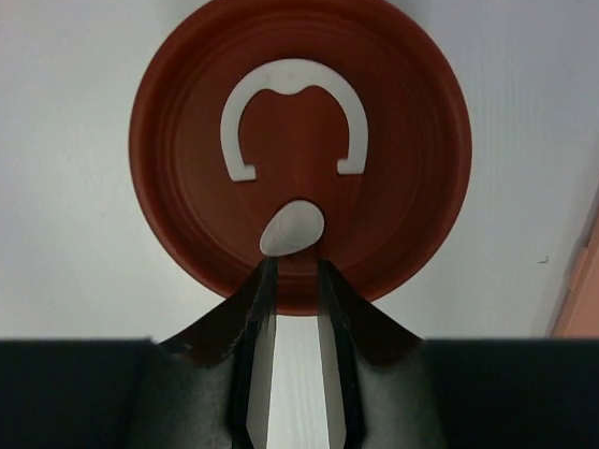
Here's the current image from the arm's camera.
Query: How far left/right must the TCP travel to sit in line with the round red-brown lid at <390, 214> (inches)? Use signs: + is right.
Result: +1.4
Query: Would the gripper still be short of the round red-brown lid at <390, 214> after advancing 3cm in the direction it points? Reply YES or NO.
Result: NO
